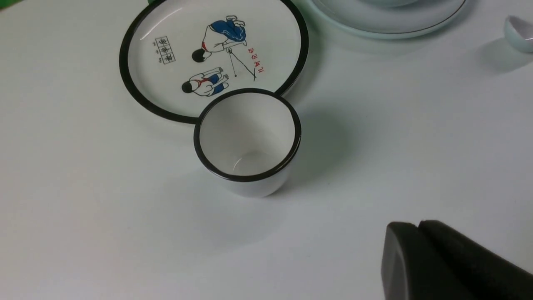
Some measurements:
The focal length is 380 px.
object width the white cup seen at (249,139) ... 7.5 cm
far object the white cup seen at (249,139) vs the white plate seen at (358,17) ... the white plate
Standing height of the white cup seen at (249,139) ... 7.7 cm
